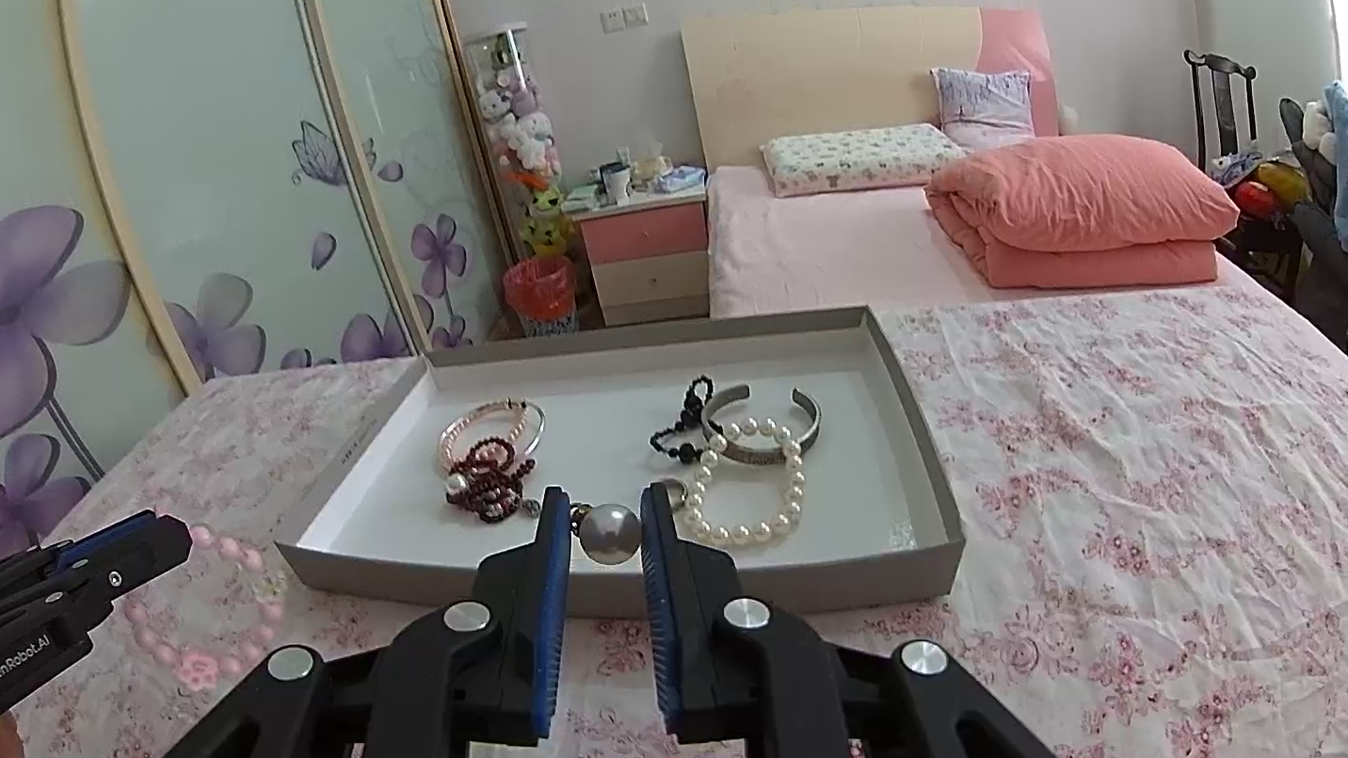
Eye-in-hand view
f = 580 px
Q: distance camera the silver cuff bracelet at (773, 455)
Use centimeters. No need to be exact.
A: Around 29 cm
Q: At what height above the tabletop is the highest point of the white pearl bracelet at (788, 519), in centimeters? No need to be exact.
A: Around 2 cm
